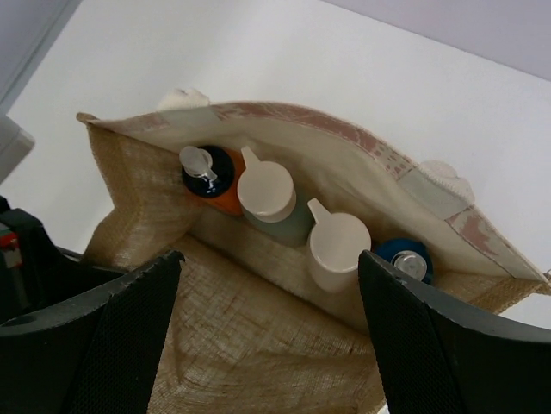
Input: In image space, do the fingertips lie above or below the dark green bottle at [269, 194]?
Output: below
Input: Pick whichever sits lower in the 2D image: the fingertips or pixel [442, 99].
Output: the fingertips
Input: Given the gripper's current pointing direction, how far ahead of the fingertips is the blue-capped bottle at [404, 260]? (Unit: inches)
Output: 2.4 in
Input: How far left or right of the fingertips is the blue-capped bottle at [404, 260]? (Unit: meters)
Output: right: 0.107 m
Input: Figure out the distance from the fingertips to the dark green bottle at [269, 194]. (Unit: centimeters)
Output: 14.0 cm
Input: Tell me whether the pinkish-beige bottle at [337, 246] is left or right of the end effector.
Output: right
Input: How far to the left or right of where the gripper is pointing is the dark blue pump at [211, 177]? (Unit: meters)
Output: left: 0.059 m
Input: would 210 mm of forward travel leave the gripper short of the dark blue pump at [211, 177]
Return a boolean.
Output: false
